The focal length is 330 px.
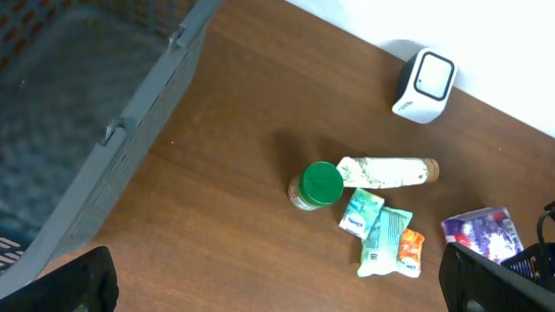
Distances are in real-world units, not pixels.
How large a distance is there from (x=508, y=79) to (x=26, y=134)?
0.89 meters

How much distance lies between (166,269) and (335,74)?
18.63 inches

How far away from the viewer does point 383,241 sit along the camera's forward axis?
0.55 meters

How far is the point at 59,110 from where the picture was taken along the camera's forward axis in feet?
1.66

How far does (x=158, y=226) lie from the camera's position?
1.664ft

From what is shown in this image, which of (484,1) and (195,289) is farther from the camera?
(484,1)

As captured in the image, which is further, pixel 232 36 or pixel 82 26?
pixel 232 36

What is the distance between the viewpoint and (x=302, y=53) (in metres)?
0.67

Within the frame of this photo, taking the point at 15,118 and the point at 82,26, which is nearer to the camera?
the point at 15,118

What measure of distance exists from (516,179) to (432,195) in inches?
9.27

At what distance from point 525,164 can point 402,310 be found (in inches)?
18.20

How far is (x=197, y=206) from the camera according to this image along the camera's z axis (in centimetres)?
53.0

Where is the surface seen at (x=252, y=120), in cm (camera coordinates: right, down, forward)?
(-4.6, -6.5, 59.6)

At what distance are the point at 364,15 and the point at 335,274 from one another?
0.51 meters

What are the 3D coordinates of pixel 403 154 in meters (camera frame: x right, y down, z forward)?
(0.253, -0.002, 0.658)

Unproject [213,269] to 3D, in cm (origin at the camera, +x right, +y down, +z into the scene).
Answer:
(-9.8, 17.3, 50.9)

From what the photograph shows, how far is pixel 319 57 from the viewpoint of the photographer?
2.208ft

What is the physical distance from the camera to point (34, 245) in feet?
0.73

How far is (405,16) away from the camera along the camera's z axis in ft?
2.09

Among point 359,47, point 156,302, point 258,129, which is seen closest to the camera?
point 156,302

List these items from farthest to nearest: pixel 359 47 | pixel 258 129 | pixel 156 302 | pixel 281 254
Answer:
1. pixel 359 47
2. pixel 258 129
3. pixel 281 254
4. pixel 156 302

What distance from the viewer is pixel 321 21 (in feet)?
2.29

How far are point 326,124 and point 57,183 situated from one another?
451 millimetres
